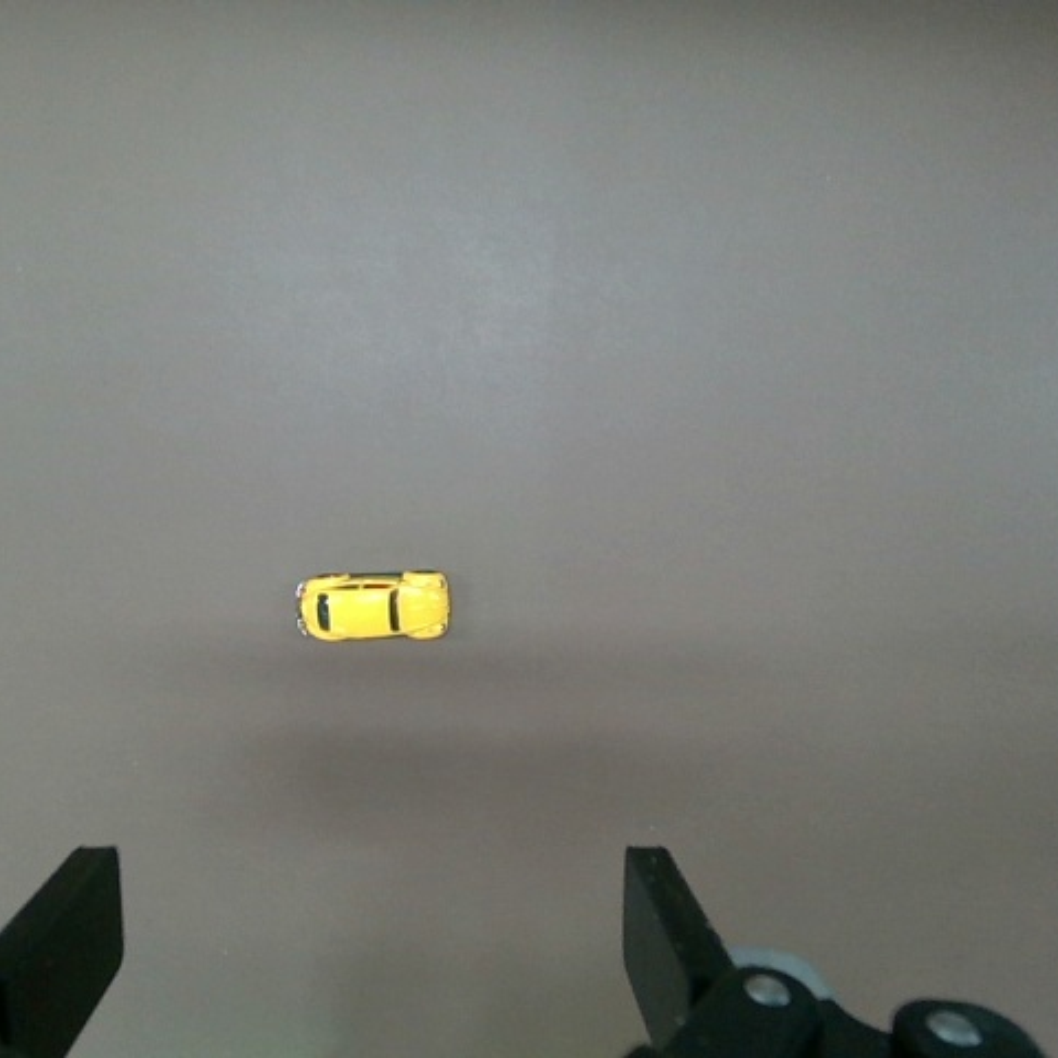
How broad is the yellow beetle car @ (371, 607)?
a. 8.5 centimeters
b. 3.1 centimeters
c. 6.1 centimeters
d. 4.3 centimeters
d
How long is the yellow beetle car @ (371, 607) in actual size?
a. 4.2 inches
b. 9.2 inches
a
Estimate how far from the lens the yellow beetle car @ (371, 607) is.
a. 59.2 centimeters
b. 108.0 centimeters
a
